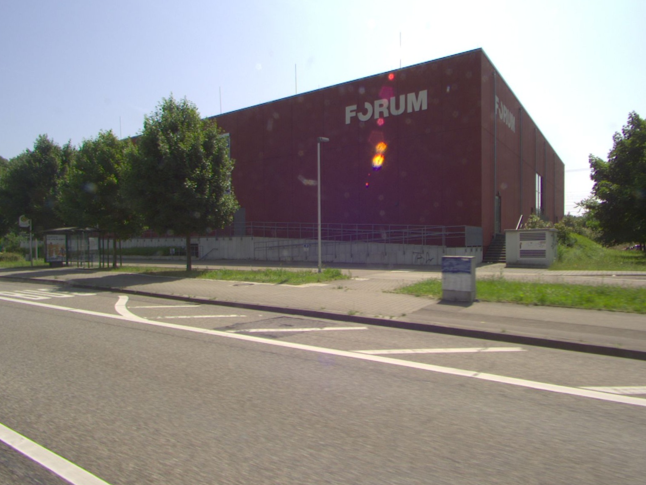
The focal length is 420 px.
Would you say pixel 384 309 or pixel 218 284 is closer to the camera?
pixel 384 309

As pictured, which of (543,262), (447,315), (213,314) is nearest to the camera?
(447,315)

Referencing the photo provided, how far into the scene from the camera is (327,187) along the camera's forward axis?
100 feet

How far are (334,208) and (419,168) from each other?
6.92m

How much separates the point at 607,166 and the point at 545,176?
2140 centimetres

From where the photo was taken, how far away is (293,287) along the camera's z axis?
45.8 ft

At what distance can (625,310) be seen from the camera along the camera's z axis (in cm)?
836

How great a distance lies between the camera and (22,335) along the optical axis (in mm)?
7842

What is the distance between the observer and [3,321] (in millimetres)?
9242

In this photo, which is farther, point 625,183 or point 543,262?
point 625,183

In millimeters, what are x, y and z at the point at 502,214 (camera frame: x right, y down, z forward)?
(12315, -1837, 27944)

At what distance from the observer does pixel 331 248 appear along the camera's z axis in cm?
2826

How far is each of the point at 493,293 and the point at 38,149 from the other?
1261 inches

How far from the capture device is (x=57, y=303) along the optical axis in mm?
12356

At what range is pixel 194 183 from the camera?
19795 millimetres

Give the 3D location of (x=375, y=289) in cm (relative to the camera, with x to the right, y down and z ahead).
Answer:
(165, 140, 1284)

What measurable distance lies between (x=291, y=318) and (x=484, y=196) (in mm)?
18452

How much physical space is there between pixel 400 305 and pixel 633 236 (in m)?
19.8

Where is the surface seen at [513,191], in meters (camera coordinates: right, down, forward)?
(14.62, -3.73, 31.07)

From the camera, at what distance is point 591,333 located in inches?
270

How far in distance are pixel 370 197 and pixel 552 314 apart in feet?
67.0

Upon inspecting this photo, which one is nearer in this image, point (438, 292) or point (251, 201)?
point (438, 292)

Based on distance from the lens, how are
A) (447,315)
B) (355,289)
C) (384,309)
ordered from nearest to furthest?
(447,315), (384,309), (355,289)
